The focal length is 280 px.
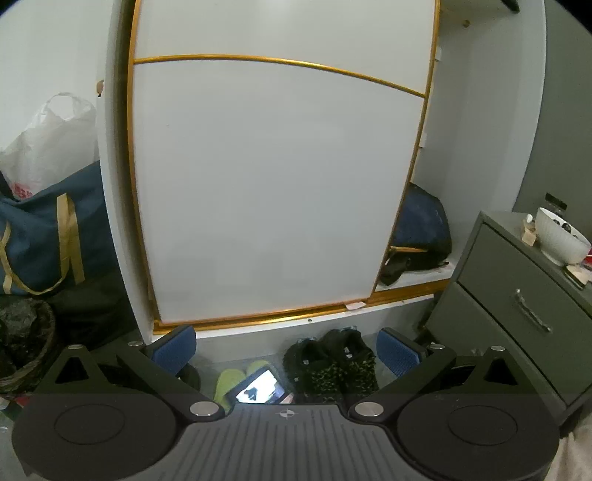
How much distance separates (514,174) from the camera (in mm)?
676

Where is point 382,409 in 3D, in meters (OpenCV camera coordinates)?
(0.024, 0.036, 0.061)

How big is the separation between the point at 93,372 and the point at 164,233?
17.81 inches

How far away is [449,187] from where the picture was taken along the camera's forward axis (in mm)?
974

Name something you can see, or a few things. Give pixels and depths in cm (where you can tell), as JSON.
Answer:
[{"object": "blue bag", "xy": [40, 237]}, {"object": "slippers", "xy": [229, 383]}, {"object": "white bowl", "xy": [561, 237]}, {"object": "white wardrobe door", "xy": [273, 185], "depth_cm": 49.1}]

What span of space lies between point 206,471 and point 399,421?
0.04 meters

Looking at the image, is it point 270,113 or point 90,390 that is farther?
point 270,113

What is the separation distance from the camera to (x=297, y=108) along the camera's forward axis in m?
0.42

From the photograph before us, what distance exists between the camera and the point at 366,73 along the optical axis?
403 mm

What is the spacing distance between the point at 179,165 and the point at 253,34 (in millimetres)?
251

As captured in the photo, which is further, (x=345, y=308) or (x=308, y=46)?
(x=345, y=308)

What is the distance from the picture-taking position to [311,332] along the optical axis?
0.72 meters

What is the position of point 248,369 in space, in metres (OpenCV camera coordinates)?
(-0.094, 0.265, 0.669)

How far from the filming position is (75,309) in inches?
21.18

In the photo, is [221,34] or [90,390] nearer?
[90,390]

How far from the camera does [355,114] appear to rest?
0.45 m

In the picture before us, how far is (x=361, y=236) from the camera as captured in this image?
2.036ft

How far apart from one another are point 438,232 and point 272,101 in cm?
76.3
